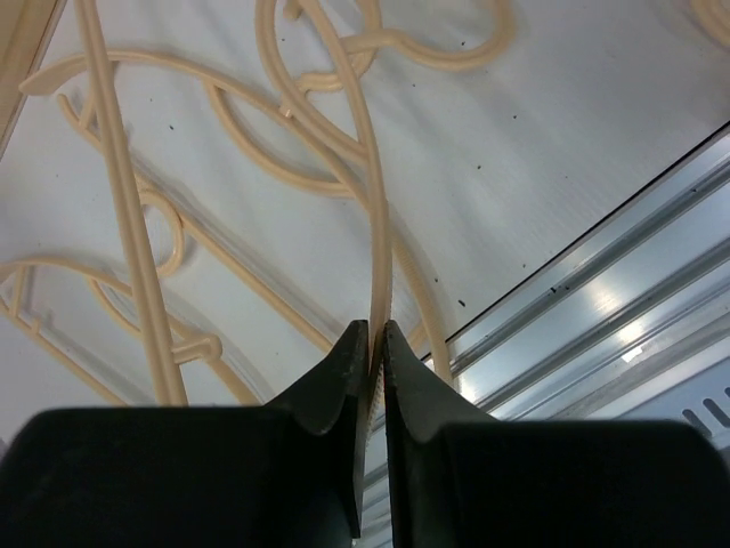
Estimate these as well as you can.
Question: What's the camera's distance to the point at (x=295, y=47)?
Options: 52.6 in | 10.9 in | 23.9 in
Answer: 10.9 in

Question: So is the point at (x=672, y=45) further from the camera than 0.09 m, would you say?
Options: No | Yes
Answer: Yes

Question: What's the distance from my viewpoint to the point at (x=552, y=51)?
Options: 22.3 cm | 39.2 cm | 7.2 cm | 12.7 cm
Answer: 22.3 cm

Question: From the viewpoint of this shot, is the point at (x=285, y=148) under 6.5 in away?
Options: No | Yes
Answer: No

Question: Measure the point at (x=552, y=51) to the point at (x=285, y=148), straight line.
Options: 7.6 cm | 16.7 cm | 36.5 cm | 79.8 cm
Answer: 16.7 cm

